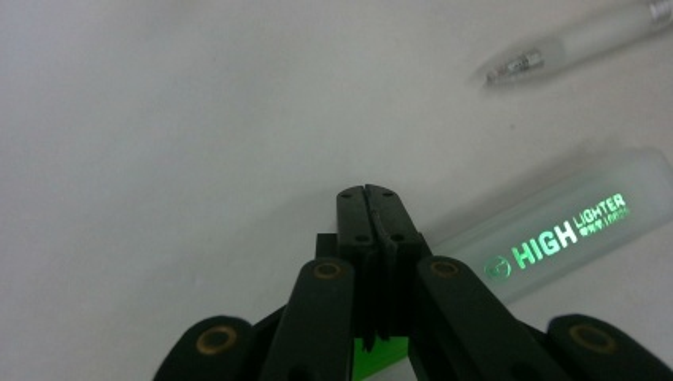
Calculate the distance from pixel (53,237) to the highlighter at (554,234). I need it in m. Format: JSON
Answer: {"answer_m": 0.158}
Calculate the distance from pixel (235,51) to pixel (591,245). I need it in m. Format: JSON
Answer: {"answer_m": 0.133}
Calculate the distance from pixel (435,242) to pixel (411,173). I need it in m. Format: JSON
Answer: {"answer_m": 0.023}
